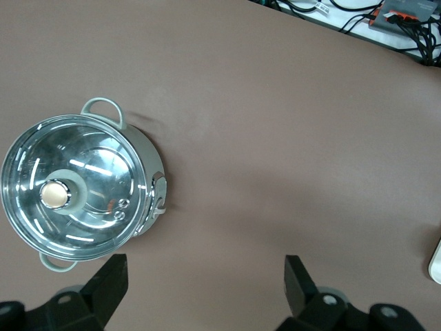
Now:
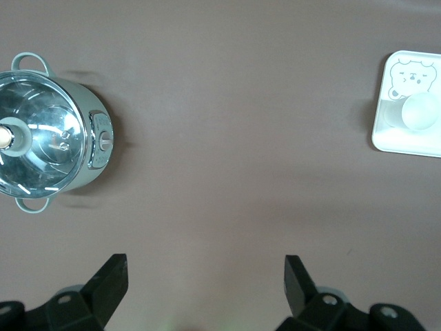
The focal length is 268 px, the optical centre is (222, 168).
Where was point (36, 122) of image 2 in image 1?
[83, 162]
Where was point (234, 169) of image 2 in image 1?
[279, 260]
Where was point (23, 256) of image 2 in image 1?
[16, 295]
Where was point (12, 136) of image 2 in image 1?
[69, 195]
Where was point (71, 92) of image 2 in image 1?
[140, 151]
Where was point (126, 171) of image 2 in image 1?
[162, 233]
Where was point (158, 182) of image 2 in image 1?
[194, 253]
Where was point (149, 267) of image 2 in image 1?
out of view
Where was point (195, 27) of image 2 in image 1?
[279, 105]
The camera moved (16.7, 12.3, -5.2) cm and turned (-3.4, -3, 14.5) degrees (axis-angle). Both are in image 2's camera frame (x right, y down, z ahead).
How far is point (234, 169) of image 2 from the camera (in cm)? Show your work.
Same point in image 1: (279, 260)
Lens distortion: small
Corrected for the turn = (279, 260) rotated by (3.4, 3, -14.5) degrees = (312, 225)
Disparity in x = 312 − 234 = 78 px
Pixels from centre = 312 − 222 = 90 px
Depth = (focal length × move right − pixels from centre × move ahead) / disparity = (268 × 16.7 − 90 × (-5.2)) / 78 = (4475.6 − (-468)) / 78 = 4943.6 / 78 = 63.4 cm
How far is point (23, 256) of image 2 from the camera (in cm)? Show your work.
Same point in image 1: (16, 295)
Lens distortion: small
Corrected for the turn = (16, 295) rotated by (3.4, 3, -14.5) degrees = (76, 315)
Disparity in y = 315 − 256 = 59 px
Pixels from centre = 315 − 168 = 147 px
Depth = (focal length × move down − pixels from centre × move ahead) / disparity = (268 × 12.3 − 147 × (-5.2)) / 59 = (3296.4 − (-764.4)) / 59 = 4060.8 / 59 = 68.8 cm
